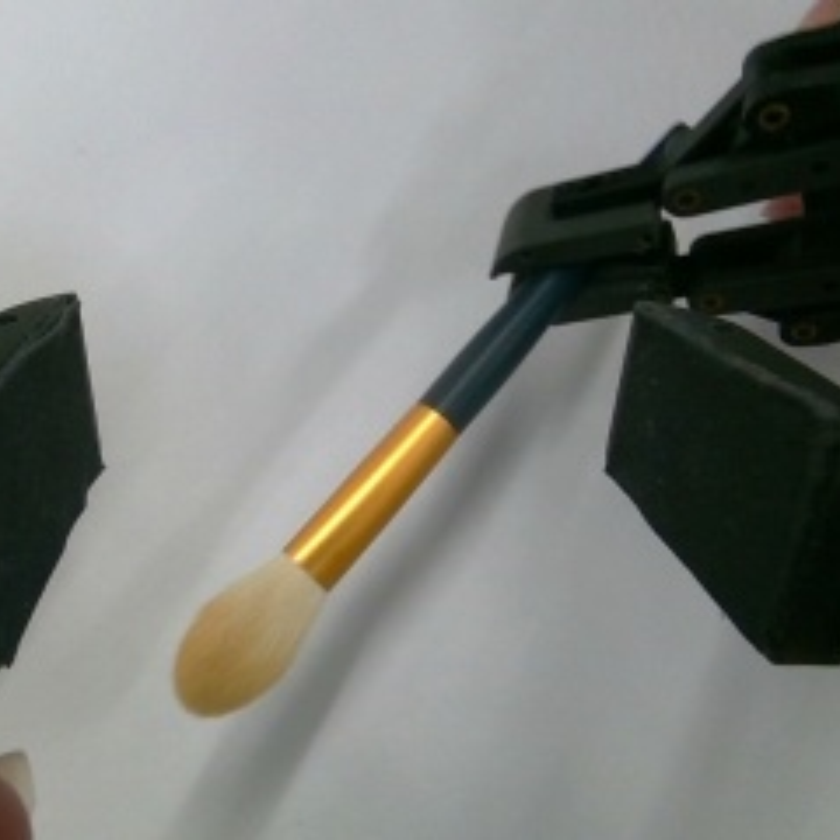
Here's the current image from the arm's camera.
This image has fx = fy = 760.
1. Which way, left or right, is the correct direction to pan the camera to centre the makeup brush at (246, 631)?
left
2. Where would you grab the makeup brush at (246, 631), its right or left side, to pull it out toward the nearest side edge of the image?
left
